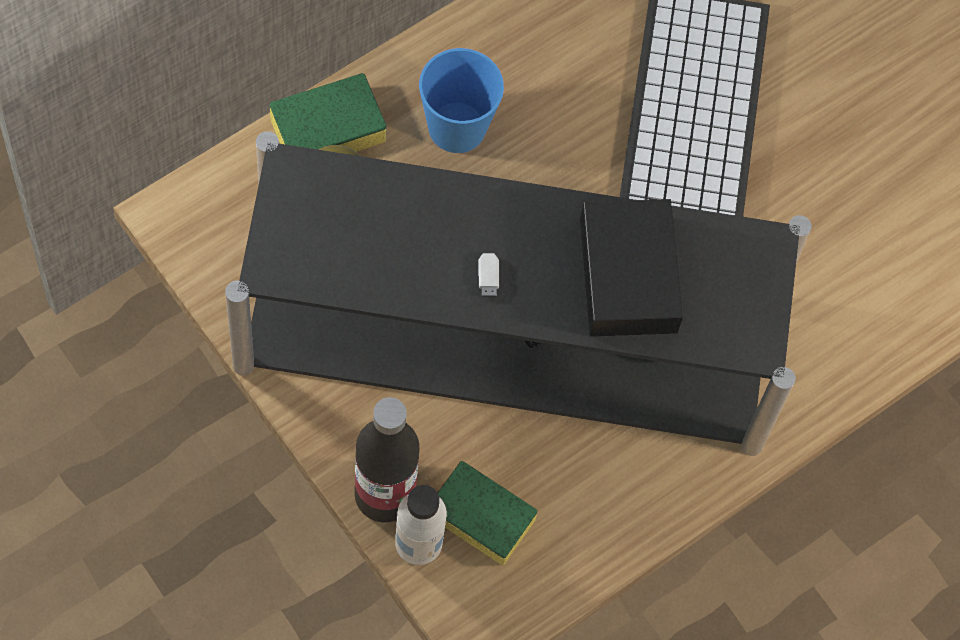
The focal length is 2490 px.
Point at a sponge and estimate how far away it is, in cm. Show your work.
Location: (485, 512)
Edge pixels: (442, 486), (521, 538)
Apparent size = √((521 − 442)² + (538 − 486)²) = 95 px
Physical size ≈ 9.3 cm
Depth = focal length × physical size / apparent size = 2490 × 9.3 / 95 = 243.8 cm
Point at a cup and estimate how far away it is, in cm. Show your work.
Location: (460, 97)
Edge pixels: (435, 142), (477, 51)
Apparent size = √((477 − 435)² + (142 − 51)²) = 100 px
Physical size ≈ 10.5 cm
Depth = focal length × physical size / apparent size = 2490 × 10.5 / 100 = 261.4 cm
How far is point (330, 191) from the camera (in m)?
2.380
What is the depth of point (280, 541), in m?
3.211
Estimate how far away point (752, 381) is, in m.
2.526
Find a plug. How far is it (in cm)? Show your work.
Location: (489, 274)
Edge pixels: (489, 253), (489, 296)
Apparent size = 296 − 253 = 43 px
Physical size ≈ 4.2 cm
Depth = focal length × physical size / apparent size = 2490 × 4.2 / 43 = 243.2 cm
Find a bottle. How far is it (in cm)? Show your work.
Location: (420, 525)
Edge pixels: (397, 522), (444, 527)
Apparent size = √((444 − 397)² + (527 − 522)²) = 47 px
Physical size ≈ 4.4 cm
Depth = focal length × physical size / apparent size = 2490 × 4.4 / 47 = 233.1 cm
